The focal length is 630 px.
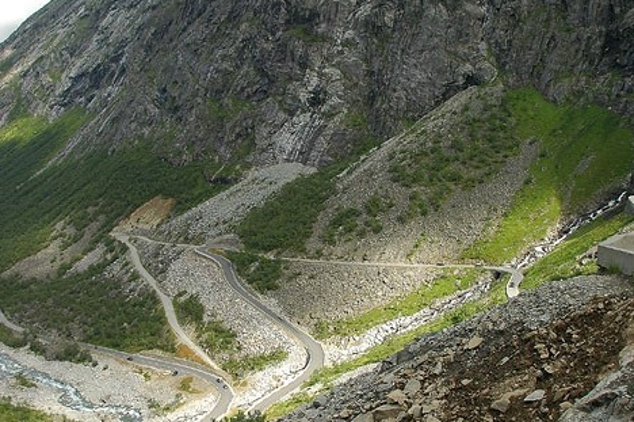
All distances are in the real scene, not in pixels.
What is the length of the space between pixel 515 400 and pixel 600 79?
219 feet

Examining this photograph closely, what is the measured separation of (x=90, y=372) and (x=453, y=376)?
5279 centimetres

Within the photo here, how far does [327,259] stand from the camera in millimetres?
64191

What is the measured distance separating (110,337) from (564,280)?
2273 inches

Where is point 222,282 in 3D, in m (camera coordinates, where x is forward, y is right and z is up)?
(67.03, -9.96, -7.61)

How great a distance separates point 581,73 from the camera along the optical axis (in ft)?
242

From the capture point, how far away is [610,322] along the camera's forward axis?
1529cm

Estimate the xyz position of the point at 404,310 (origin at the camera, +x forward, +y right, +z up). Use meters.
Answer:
(53.86, 7.43, -8.42)

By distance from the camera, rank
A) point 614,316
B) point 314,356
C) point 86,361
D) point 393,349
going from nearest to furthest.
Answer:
point 614,316 < point 393,349 < point 314,356 < point 86,361

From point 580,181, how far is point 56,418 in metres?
51.9

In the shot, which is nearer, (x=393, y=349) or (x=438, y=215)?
(x=393, y=349)

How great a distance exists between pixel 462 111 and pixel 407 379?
63556 mm

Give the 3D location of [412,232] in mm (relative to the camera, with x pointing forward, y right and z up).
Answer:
(63446, 9554, -2179)

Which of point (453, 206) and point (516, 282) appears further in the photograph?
point (453, 206)

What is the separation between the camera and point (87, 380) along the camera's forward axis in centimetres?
5952

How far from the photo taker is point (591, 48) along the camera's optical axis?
73.1 meters

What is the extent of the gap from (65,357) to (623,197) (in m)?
57.0

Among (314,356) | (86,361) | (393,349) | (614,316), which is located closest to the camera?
(614,316)

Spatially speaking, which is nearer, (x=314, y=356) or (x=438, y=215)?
(x=314, y=356)

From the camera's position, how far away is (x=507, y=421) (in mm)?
13669

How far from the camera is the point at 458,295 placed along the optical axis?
53131 mm

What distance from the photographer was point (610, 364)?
540 inches

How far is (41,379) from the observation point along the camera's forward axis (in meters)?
61.9
